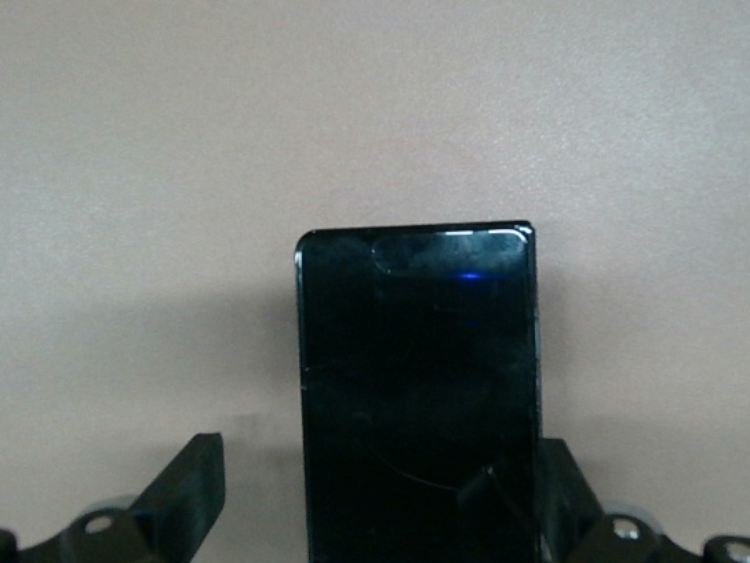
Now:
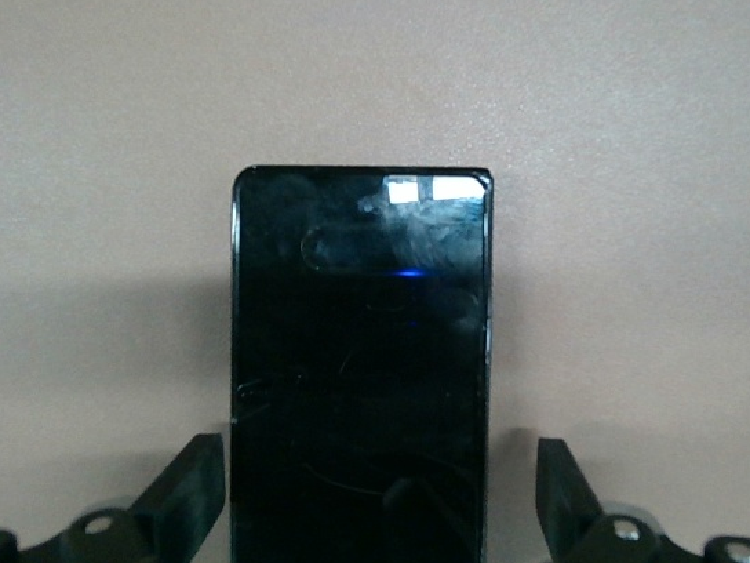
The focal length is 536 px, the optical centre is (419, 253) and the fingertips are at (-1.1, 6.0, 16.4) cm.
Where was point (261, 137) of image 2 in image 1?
[318, 201]
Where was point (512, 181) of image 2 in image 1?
[554, 227]
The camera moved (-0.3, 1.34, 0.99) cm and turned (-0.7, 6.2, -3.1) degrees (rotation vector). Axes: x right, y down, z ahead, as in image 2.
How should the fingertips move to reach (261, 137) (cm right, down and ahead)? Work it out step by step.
Same point in image 1: (318, 201)
Lens distortion: small
With the camera's turn undone = (318, 201) rotated by (0.7, -6.2, 3.1) degrees = (260, 186)
Shift in y = 186 − 137 = 49 px
Pixels from centre = 186 − 253 = -67 px
Depth = (focal length × move down − pixels from centre × move ahead) ÷ shift = (536 × 1.34 − (-67) × 0.99) ÷ 49 = (718.24 − (-66.33)) ÷ 49 = 784.57 ÷ 49 = 16.0 cm
Right of the camera = (x − centre x) × depth ÷ focal length = (261 − 419) × 16.0 ÷ 536 = -4.7 cm
Down from the camera = (y − centre y) × depth ÷ focal length = (137 − 253) × 16.0 ÷ 536 = -3.5 cm
Offset = (right, down, depth) − fingertips = (-4.7, -3.5, 16.0) − (-1.1, 6.0, 16.4) = (-3.6, -9.5, -0.4) cm
Would closing now pinch that exact spot? no
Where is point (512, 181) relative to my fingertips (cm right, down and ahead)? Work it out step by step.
Same point in image 1: (554, 227)
Lens distortion: small
With the camera's turn undone = (554, 227) rotated by (0.7, -6.2, 3.1) degrees = (495, 227)
Shift in y = 227 − 181 = 46 px
Pixels from centre = 227 − 253 = -26 px
Depth = (focal length × move down − pixels from centre × move ahead) ÷ shift = (536 × 1.34 − (-26) × 0.99) ÷ 46 = (718.24 − (-25.74)) ÷ 46 = 743.98 ÷ 46 = 16.2 cm
Right of the camera = (x − centre x) × depth ÷ focal length = (512 − 419) × 16.2 ÷ 536 = 2.8 cm
Down from the camera = (y − centre y) × depth ÷ focal length = (181 − 253) × 16.2 ÷ 536 = -2.2 cm
Offset = (right, down, depth) − fingertips = (2.8, -2.2, 16.2) − (-1.1, 6.0, 16.4) = (3.9, -8.2, -0.2) cm
Would closing now pinch that exact spot? no
